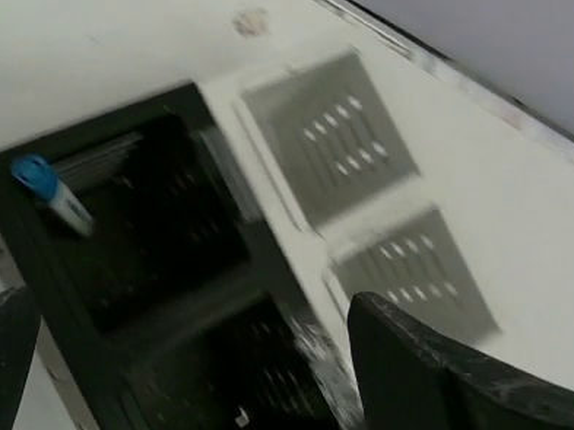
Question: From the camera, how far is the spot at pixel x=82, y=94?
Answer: about 14.5 in

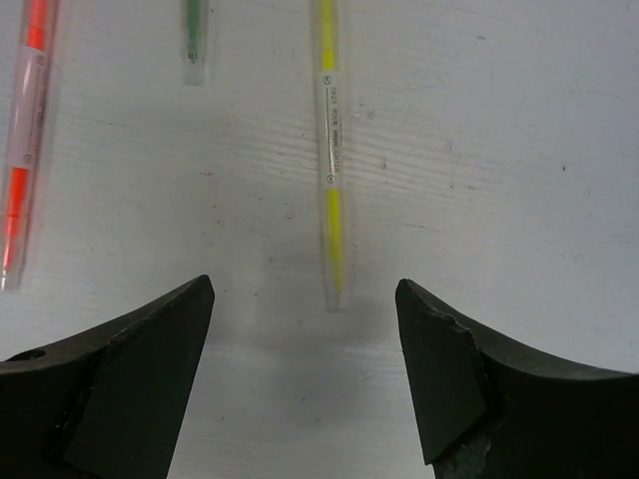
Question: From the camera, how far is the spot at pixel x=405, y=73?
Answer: about 6.6 in

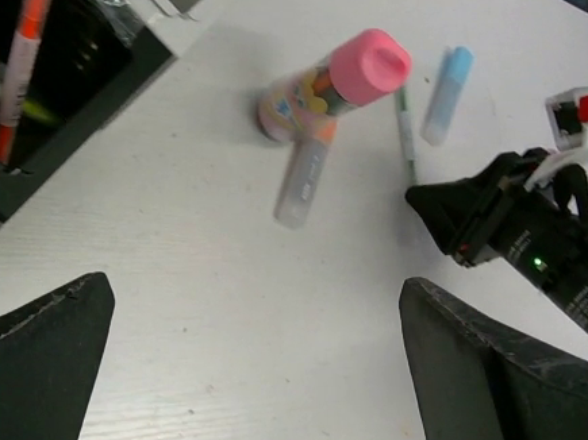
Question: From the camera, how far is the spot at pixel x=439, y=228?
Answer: about 18.7 in

